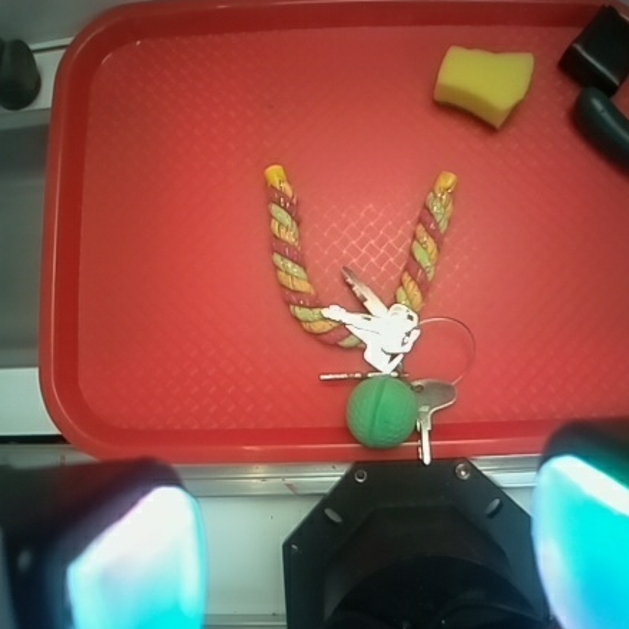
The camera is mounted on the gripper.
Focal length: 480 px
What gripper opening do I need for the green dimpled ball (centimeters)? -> The green dimpled ball is approximately 3.8 cm in width.
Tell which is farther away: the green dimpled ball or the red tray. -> Depth comparison of the green dimpled ball and the red tray: the farther is the red tray.
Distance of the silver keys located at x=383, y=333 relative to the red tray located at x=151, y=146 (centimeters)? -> The distance from the red tray to the silver keys is 18.5 cm.
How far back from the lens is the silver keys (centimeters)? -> The range from the camera to the silver keys is 27.5 cm.
